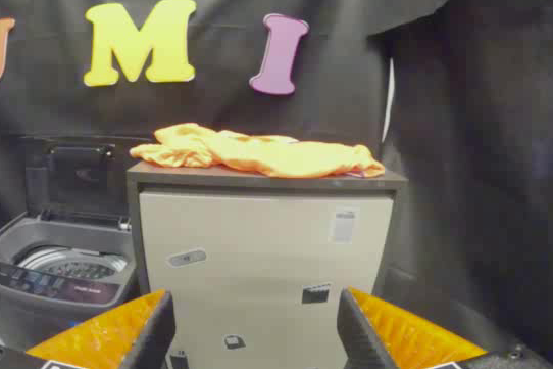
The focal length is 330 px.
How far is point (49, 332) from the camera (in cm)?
45.2
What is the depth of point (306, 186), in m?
0.425
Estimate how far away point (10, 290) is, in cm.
42.3
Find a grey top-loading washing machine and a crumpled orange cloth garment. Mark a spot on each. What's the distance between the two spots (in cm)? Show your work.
Grey top-loading washing machine: at (55, 281), depth ≈ 49.0 cm
Crumpled orange cloth garment: at (258, 152), depth ≈ 47.0 cm
Offset across the image ≈ 47.1 cm
Depth offset = 49.0 - 47.0 = 2.0 cm
Total distance = √(offset across the image² + depth offset²) = √(47.1² + 2.0²) = 47.1 cm
